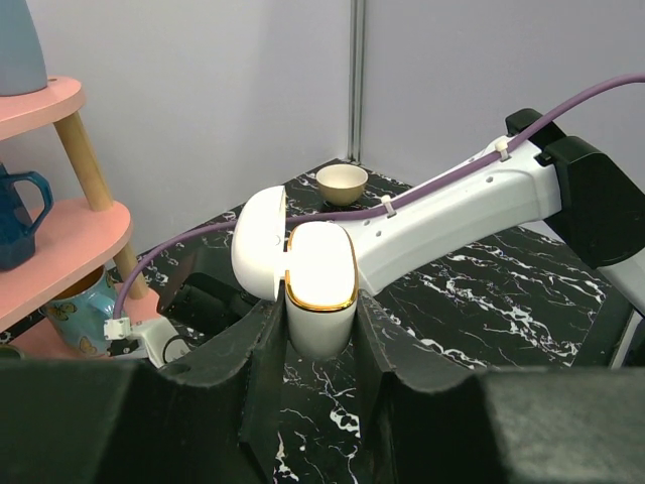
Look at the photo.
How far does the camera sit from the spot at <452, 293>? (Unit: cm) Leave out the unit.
66.6
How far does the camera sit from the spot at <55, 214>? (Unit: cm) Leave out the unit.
52.7
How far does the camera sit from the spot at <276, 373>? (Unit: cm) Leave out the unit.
10.4
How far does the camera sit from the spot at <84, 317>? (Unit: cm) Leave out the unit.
49.0
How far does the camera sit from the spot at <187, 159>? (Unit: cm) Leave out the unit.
76.6
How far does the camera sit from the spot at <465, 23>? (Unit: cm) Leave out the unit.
78.0
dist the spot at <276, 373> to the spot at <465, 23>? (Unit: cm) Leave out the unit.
88.0
